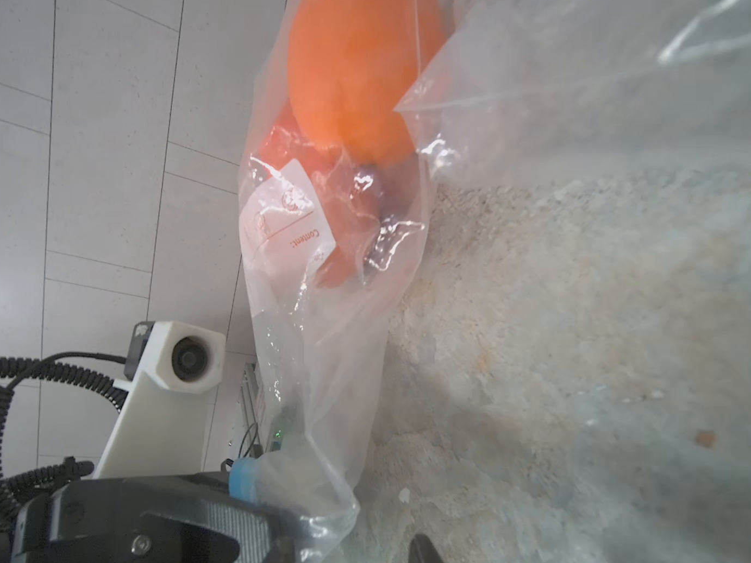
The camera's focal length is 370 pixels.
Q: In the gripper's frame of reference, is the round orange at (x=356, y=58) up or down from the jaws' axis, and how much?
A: Up 0.114 m
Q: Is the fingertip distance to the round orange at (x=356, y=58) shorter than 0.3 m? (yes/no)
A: Yes
